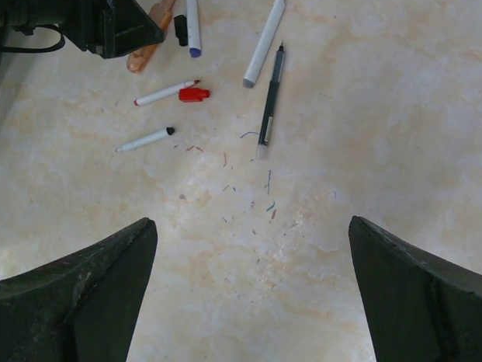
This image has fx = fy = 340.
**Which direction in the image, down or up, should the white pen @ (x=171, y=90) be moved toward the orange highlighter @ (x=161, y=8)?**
Up

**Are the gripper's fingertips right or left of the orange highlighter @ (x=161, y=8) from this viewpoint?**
Right

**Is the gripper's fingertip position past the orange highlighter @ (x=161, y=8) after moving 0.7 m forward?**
Yes

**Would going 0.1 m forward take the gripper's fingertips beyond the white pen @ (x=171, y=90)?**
No

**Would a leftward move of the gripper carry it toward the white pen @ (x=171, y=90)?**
Yes

